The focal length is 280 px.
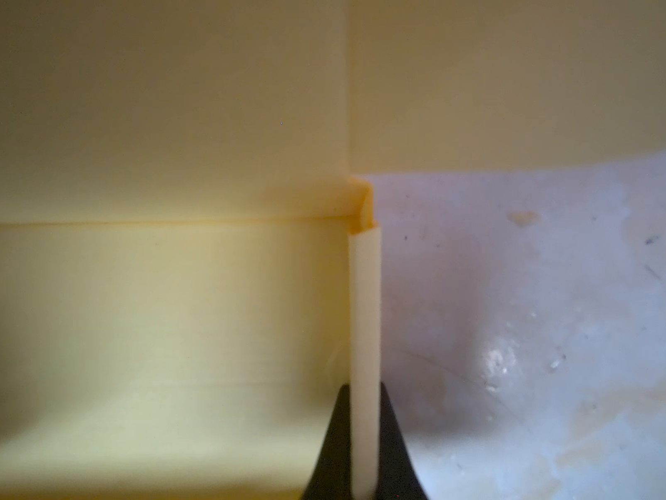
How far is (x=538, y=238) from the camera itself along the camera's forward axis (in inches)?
3.05

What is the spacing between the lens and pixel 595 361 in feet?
0.259

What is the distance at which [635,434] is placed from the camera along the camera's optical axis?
3.12 inches

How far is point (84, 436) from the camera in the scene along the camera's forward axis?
0.108 meters

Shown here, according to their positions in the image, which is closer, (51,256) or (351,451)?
(351,451)

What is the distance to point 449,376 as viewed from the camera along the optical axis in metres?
0.091

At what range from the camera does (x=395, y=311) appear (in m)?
0.092

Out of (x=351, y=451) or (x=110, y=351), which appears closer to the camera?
(x=351, y=451)

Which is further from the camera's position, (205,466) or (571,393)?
(205,466)

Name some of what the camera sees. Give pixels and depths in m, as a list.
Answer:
- box floor [147,303]: 0.099 m

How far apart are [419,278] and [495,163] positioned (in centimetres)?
3.9

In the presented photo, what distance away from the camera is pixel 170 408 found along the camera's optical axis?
0.340 ft

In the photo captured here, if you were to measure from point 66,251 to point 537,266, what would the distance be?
149mm

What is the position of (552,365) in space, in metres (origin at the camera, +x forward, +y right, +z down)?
(0.082, 0.069, 0.034)

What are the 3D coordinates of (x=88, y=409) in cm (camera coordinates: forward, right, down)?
(10.7, -8.4, 5.2)

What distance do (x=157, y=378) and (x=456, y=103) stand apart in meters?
0.126

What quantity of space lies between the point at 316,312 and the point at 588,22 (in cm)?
10.7

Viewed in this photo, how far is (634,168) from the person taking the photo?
0.068m
